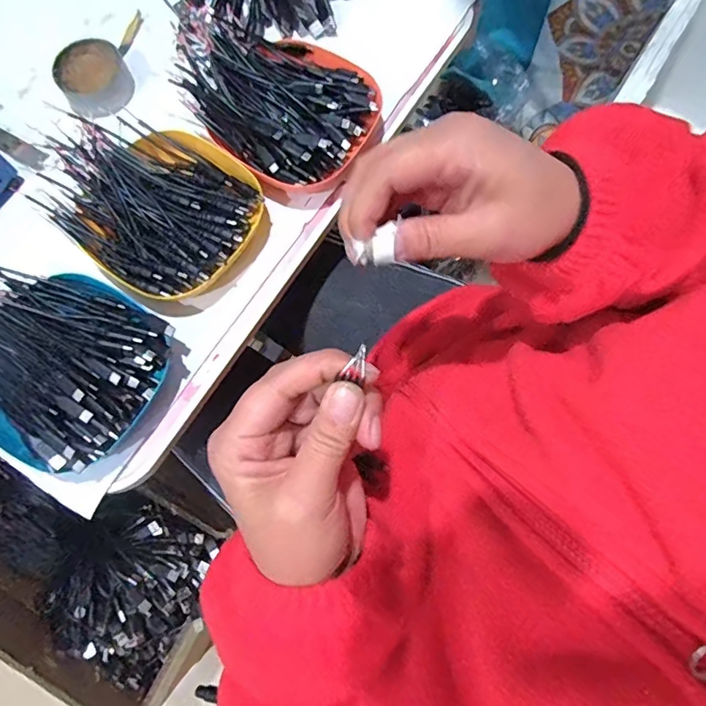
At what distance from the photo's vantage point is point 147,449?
0.39m

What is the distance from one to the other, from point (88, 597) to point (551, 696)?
602mm

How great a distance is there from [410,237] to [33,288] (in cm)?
30.8

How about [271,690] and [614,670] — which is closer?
[614,670]

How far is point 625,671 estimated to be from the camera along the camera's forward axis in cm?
17.5

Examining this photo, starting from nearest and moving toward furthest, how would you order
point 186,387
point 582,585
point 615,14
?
point 582,585 < point 186,387 < point 615,14

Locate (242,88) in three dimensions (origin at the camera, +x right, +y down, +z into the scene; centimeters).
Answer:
(-9.5, -22.7, 42.7)

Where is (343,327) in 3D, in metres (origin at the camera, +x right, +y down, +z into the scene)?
(-0.010, -0.026, 0.504)

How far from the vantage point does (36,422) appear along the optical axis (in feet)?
1.15

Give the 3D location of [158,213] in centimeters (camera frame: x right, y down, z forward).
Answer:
(-15.7, -11.3, 40.2)

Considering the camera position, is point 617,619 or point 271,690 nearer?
point 617,619

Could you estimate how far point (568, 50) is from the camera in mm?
794

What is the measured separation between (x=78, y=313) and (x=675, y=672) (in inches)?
16.03

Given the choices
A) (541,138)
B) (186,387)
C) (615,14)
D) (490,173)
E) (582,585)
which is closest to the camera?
(582,585)

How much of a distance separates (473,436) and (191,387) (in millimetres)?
224

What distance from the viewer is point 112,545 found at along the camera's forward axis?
624 mm

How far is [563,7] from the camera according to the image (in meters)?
0.72

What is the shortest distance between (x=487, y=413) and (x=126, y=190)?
0.33 meters

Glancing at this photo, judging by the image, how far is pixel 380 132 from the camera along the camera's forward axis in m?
0.46

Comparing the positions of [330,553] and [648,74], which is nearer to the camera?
[330,553]

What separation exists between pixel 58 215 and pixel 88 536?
16.17 inches

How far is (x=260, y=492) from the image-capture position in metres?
0.22

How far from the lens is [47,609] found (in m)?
0.63
